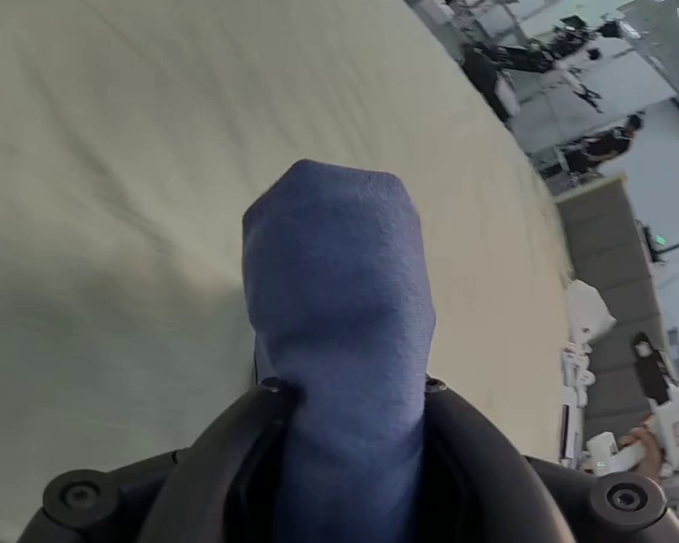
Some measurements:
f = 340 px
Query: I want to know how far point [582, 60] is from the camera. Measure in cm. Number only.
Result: 175.0
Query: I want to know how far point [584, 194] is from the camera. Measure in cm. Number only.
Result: 121.8
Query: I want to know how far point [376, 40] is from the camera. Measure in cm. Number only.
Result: 51.9
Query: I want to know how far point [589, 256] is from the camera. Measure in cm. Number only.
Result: 113.1
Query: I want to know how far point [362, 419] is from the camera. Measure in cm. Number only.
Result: 8.2
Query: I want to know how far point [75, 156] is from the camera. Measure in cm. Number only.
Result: 17.6
